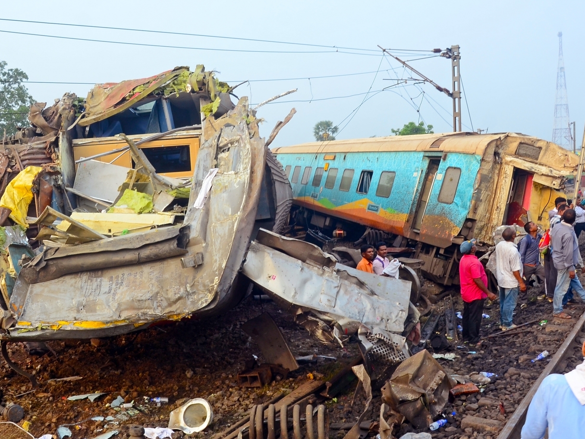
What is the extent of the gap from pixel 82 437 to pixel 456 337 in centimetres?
493

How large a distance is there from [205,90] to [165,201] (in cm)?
250

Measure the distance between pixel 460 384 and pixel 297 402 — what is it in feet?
5.41

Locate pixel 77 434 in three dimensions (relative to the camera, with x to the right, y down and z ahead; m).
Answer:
(-2.05, 2.05, 5.60)

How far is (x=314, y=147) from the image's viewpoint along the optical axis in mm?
18085

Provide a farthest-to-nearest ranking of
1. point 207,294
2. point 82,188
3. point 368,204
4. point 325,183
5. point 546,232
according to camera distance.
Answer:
1. point 325,183
2. point 368,204
3. point 546,232
4. point 82,188
5. point 207,294

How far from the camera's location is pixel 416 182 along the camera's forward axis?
12.0m

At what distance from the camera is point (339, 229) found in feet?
51.6

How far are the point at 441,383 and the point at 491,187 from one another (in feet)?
20.0

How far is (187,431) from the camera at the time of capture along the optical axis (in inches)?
213

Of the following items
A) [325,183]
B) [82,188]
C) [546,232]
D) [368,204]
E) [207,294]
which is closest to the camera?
[207,294]

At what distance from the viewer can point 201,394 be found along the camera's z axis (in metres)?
6.51

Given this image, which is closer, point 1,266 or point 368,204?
point 1,266

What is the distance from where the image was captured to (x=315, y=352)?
26.2ft

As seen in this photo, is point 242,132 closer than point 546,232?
Yes

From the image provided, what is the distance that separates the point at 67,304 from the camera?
19.6ft

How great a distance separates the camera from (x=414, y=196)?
12.0 m

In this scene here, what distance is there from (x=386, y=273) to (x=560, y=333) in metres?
2.55

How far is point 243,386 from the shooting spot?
664 centimetres

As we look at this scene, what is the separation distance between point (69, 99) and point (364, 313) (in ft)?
20.5

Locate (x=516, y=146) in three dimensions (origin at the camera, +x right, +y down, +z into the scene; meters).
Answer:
(4.09, -1.32, 10.85)

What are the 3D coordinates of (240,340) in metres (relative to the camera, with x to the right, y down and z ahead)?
(-0.74, 1.74, 8.46)

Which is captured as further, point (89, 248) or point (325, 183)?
point (325, 183)
